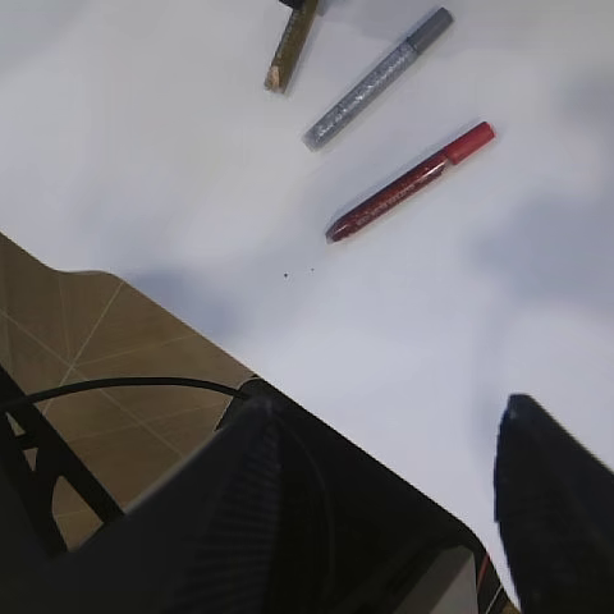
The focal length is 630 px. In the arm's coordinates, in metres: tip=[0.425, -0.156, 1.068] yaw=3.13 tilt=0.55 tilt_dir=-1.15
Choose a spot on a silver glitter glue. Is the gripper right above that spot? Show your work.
Silver glitter glue: at (402, 58)
Going straight down, the gripper lands at: (487, 352)
Offset right in the picture ≈ -0.054 m
Offset up in the picture ≈ 0.199 m
Picture right, in the arm's axes = (cos(yaw), sin(yaw)) = (cos(3.13), sin(3.13)) = (-1.000, 0.012)
Picture up, in the arm's axes = (-sin(yaw), cos(yaw)) = (-0.012, -1.000)
Move = offset right * picture right + offset up * picture up = -0.054 * (-1.000, 0.012) + 0.199 * (-0.012, -1.000) = (0.052, -0.200) m
New position = tip + move = (0.425, -0.156) + (0.052, -0.200) = (0.477, -0.356) m
Distance to move = sqrt(0.052^2 + (-0.200)^2) = 0.207 m
Lined up (within 0.02 m)? 0.207 >= 0.02, so no
